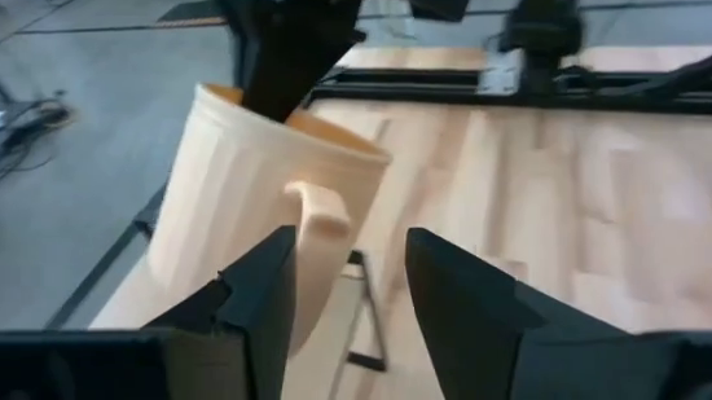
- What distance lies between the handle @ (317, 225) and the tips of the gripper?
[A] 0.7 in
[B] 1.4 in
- [B]
